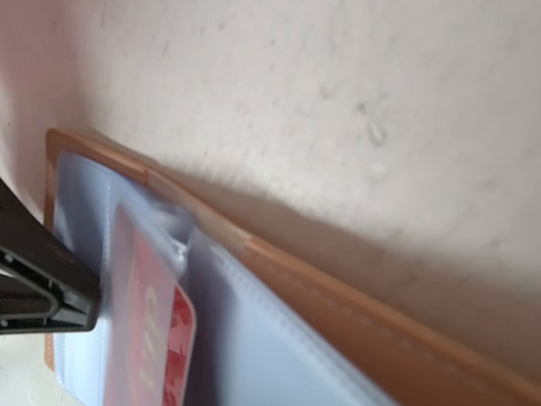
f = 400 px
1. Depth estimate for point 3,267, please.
It's about 4.3 in away.
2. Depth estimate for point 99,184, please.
It's about 4.6 in away.
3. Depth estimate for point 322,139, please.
It's about 2.9 in away.
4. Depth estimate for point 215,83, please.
It's about 3.4 in away.
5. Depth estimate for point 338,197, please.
It's about 2.9 in away.
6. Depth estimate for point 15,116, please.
It's about 6.5 in away.
